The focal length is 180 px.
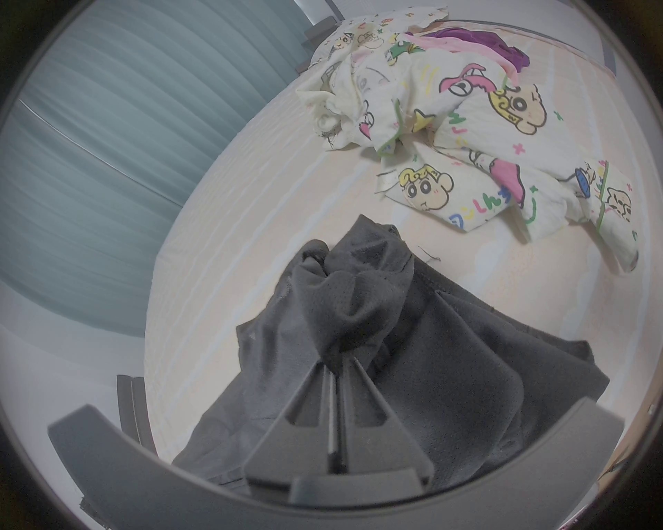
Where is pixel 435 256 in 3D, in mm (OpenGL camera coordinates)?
(75, 6, -117)

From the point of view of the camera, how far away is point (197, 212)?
1.707ft

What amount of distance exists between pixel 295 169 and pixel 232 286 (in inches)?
7.76

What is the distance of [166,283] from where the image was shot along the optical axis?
1.590ft

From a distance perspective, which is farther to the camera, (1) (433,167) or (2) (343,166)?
(2) (343,166)

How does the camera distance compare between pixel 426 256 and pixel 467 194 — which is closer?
pixel 467 194

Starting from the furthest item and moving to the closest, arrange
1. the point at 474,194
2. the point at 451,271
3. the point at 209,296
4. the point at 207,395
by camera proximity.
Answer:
the point at 209,296 → the point at 207,395 → the point at 451,271 → the point at 474,194

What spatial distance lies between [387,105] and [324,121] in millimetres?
128

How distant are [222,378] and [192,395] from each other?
0.124 metres

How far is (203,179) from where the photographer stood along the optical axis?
0.774 m

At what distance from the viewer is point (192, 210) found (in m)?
0.597

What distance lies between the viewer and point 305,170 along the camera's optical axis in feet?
0.783

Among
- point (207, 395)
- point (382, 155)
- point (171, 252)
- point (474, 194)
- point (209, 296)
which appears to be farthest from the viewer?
point (171, 252)

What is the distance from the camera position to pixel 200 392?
0.202 metres

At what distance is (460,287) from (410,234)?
55mm

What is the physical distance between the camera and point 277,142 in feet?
1.139

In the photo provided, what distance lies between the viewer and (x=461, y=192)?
9.2 cm

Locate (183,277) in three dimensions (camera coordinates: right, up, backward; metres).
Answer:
(-0.371, -0.031, -0.373)

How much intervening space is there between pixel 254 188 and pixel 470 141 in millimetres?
333

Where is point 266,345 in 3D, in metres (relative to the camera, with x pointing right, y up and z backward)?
(-0.059, -0.074, -0.152)

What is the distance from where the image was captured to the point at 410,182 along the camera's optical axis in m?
0.121

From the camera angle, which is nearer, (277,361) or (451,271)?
(451,271)

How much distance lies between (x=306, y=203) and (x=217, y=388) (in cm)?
27.2
